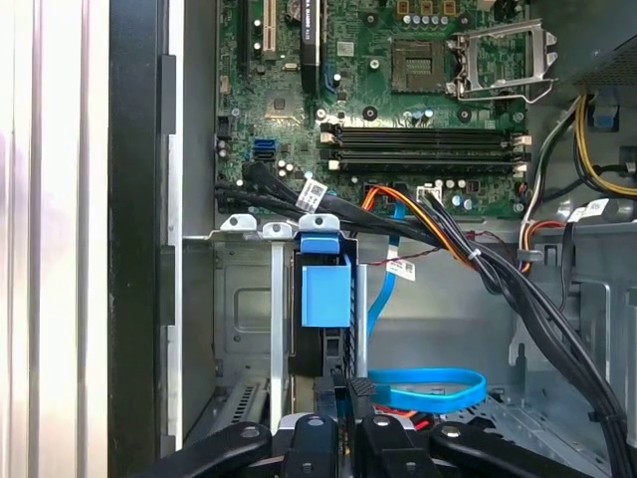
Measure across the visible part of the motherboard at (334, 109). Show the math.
Physical span ≈ 24.3 cm
Edge pixels: (218, 109), (526, 109)
Span in the image = 526 - 218 = 308 px
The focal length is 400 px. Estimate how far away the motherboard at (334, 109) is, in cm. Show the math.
Depth = focal length × physical span / span in the image = 400 × 24.3 / 308 = 31.6 cm
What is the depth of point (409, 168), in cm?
29.4
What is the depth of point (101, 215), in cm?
32.4
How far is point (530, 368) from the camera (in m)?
0.270
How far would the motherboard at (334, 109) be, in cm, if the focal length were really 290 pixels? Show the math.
Depth = focal length × physical span / span in the image = 290 × 24.3 / 308 = 22.9 cm
